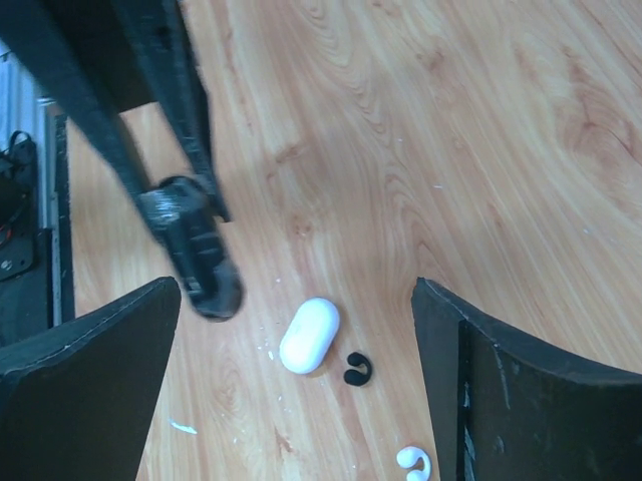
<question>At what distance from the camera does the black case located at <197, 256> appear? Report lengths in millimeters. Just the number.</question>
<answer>172</answer>
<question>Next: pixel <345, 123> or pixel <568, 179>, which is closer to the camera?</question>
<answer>pixel <568, 179></answer>
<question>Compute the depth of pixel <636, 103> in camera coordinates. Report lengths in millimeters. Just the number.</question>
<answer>382</answer>
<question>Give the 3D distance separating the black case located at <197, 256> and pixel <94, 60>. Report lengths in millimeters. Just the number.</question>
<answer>96</answer>
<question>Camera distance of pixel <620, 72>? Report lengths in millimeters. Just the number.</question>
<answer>395</answer>
